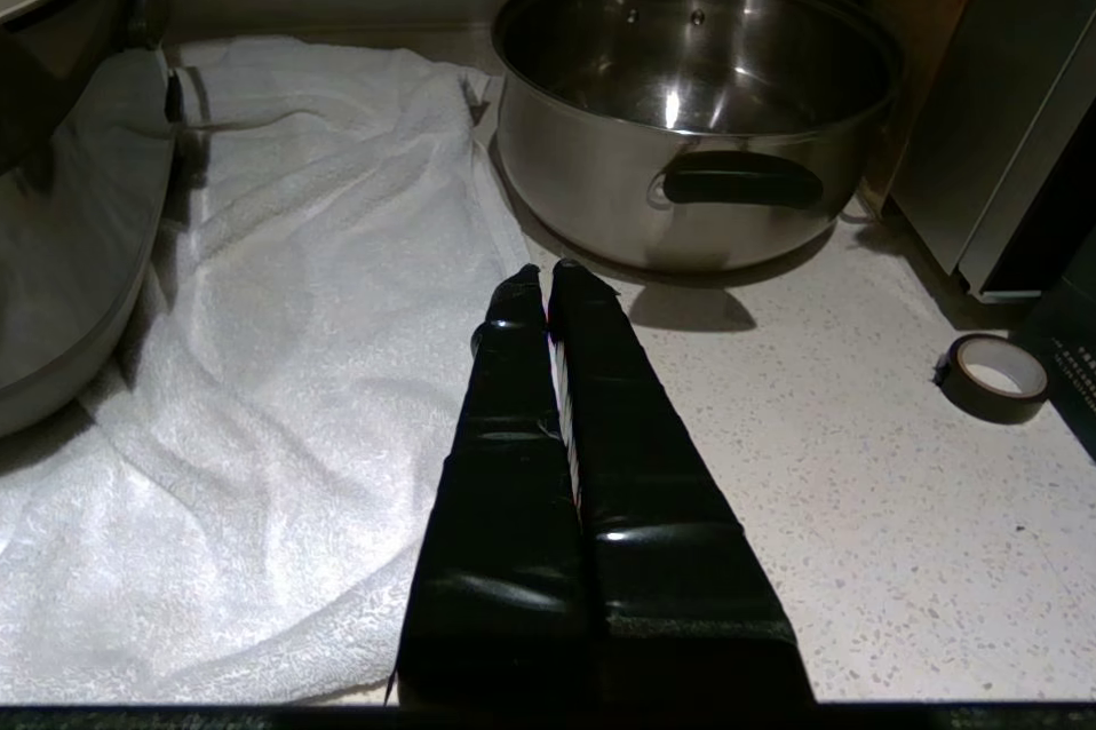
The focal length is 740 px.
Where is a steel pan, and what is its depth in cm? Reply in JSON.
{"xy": [692, 101], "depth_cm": 54.8}
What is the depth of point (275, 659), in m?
0.285
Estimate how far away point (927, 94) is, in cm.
44.3
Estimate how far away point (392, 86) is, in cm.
59.4
